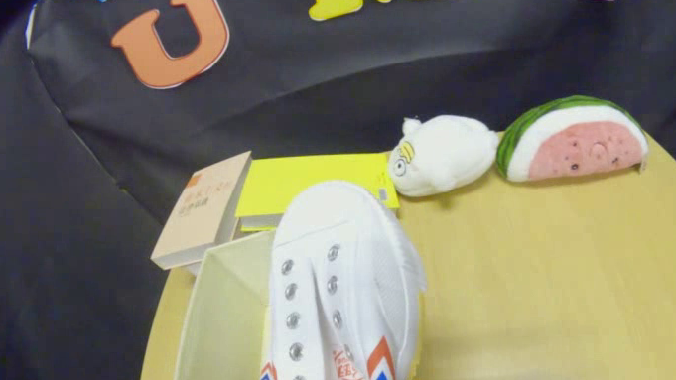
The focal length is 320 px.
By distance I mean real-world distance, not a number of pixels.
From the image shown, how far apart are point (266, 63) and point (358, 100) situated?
16.6 cm

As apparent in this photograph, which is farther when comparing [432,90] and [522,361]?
[432,90]

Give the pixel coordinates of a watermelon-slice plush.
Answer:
(574, 139)

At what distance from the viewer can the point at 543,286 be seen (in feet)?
0.658

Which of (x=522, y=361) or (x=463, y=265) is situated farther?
(x=463, y=265)

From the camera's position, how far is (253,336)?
0.849 feet

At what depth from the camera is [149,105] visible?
1.651ft

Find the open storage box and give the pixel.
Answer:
(219, 347)

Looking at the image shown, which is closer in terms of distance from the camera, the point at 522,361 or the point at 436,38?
the point at 522,361

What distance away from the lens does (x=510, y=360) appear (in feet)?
0.542

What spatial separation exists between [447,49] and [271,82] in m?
0.271

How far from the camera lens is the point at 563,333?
0.534 ft

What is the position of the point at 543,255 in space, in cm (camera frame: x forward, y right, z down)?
(22.2, 17.1, 5.6)

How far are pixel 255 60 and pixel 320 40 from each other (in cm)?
10.6

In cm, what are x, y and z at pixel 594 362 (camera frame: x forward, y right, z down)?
(13.3, 17.4, 12.7)

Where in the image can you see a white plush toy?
[441, 155]

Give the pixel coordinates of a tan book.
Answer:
(204,208)

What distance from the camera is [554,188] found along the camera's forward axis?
277mm

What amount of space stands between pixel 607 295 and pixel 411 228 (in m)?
0.195

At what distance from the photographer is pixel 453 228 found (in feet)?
0.928

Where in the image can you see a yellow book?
[314, 174]

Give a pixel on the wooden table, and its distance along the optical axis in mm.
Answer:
(595, 309), 165 mm

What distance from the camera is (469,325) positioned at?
7.90 inches
